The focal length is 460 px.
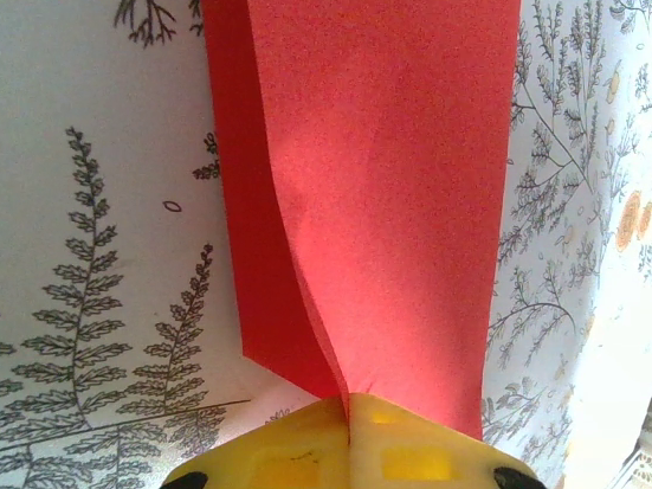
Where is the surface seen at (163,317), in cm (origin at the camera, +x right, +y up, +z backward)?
(-2.9, -1.3, -8.2)

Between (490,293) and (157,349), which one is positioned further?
(490,293)

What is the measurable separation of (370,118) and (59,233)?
64 millimetres

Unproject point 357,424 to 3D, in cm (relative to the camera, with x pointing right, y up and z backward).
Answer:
(0.5, -3.0, -7.6)

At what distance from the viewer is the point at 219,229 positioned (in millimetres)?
85

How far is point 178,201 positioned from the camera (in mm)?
78

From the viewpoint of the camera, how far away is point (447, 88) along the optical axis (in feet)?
0.379

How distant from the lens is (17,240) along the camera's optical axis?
0.064 meters

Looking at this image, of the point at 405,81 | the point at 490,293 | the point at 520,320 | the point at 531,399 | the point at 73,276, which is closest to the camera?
the point at 73,276

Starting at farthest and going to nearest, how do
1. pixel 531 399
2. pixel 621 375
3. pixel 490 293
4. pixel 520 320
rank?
1. pixel 621 375
2. pixel 531 399
3. pixel 520 320
4. pixel 490 293

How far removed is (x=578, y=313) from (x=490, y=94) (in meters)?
0.171

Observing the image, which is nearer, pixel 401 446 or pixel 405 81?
pixel 401 446

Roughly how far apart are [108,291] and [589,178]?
0.210 m

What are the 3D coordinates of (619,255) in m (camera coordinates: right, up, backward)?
(0.182, -0.007, -0.278)

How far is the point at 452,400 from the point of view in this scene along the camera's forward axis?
0.159m

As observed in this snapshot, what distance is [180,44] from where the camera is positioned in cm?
7.2

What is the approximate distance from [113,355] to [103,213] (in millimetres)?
24

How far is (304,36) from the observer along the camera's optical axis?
8.4 cm

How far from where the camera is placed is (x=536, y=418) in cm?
24.6

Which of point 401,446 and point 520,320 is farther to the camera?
point 520,320

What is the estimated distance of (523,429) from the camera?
0.234 meters

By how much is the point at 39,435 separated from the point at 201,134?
5.4 cm

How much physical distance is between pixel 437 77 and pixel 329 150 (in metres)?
0.038
